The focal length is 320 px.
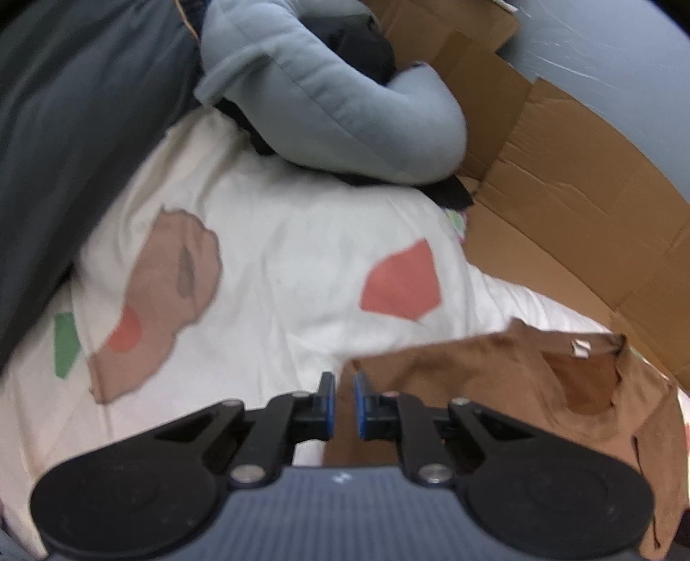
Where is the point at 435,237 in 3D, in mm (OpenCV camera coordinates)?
(76, -53, 243)

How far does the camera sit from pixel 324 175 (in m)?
0.240

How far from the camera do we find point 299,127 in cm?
18.9

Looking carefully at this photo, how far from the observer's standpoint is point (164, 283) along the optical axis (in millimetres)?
196

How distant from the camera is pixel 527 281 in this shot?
35.3cm

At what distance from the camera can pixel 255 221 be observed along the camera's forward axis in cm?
20.7

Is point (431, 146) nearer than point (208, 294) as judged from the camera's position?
No

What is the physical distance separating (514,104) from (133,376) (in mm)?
486

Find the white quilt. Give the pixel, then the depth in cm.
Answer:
[280,268], 20.3 cm

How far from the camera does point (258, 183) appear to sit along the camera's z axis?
223 mm

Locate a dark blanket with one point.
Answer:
[73,143]

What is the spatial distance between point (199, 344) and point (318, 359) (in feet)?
0.262

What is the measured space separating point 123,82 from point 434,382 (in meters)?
0.312

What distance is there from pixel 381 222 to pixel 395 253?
1.00 inches

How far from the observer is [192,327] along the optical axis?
19.6 cm

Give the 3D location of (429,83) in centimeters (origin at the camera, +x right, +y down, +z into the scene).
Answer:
(9.0, -22.4, 25.8)

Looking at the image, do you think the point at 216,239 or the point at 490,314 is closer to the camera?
the point at 216,239

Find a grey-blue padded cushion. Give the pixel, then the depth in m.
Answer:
(337,99), 0.176 m

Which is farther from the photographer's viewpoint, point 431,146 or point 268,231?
point 431,146

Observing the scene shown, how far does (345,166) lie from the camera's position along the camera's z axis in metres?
0.223
